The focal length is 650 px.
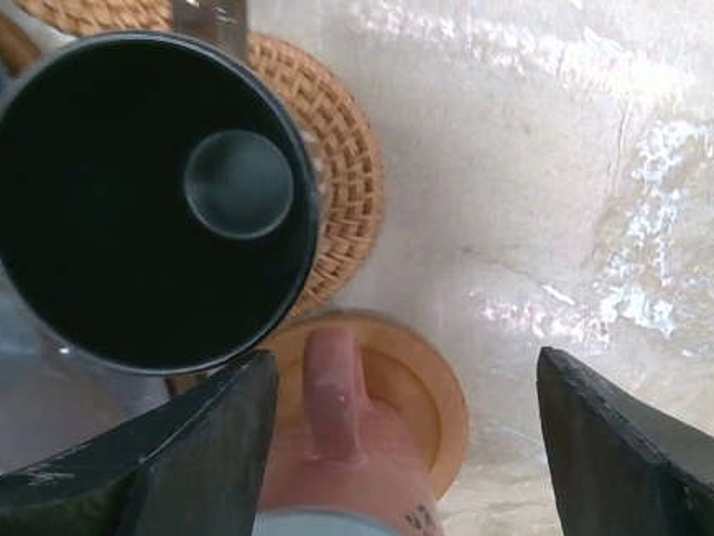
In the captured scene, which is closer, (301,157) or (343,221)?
(301,157)

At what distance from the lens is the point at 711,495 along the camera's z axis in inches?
2.45

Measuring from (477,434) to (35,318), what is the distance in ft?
0.53

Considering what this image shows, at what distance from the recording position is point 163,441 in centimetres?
9.2

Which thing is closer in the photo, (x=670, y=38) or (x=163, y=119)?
(x=163, y=119)

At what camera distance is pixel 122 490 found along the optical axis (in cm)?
7.4

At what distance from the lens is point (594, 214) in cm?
21.5

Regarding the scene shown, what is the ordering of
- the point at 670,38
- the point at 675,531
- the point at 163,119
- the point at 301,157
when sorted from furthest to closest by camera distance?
the point at 670,38 > the point at 163,119 > the point at 301,157 > the point at 675,531

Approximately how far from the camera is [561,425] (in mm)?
122

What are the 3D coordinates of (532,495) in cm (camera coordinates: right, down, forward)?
(6.8, 8.8, 24.4)

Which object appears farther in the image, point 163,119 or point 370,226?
point 370,226

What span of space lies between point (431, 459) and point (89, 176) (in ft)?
0.50

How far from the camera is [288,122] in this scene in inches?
4.96

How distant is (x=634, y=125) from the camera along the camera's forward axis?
0.21 m

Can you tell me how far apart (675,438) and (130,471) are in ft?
0.24

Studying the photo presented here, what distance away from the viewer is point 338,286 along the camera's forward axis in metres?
0.22

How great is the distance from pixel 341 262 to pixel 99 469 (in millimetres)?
144

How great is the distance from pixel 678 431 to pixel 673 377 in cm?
15.4

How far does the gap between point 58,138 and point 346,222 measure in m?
0.10

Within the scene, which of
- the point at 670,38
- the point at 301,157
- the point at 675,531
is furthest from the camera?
the point at 670,38

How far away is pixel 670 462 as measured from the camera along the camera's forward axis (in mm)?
77

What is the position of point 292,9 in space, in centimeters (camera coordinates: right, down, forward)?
(-2.0, -8.1, 20.7)

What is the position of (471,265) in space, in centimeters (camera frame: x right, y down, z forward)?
(4.0, -0.1, 22.3)
